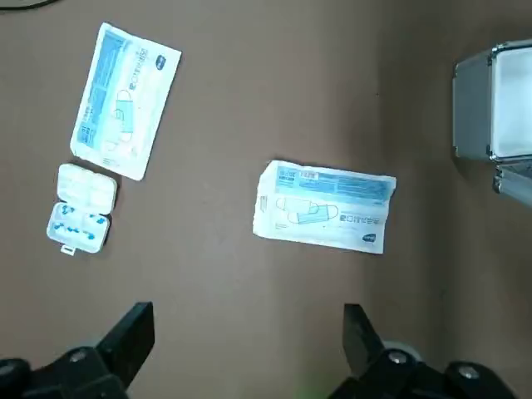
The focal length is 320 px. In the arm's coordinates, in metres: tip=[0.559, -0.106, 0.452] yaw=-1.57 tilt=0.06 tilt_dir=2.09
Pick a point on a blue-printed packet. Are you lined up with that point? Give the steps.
Blue-printed packet: pixel (327, 207)
Spot straight below the gripper: (278, 195)
Error right in the picture ~ 0.089 m
Error up in the picture ~ -0.022 m
Picture right, in the arm's axes = (cos(yaw), sin(yaw)) = (cos(-1.57), sin(-1.57)) = (0.001, -1.000)
Picture up, in the arm's axes = (-sin(yaw), cos(yaw)) = (1.000, 0.001)
Move = error right * picture right + error up * picture up = 0.089 * (0.001, -1.000) + (-0.022) * (1.000, 0.001) = (-0.022, -0.089) m
New position = tip + move = (0.559, -0.106) + (-0.022, -0.089) = (0.537, -0.195) m
Length of the move = sqrt((-0.022)**2 + (-0.089)**2) = 0.092 m
Lined up (within 0.02 m)? 0.092 >= 0.02, so no
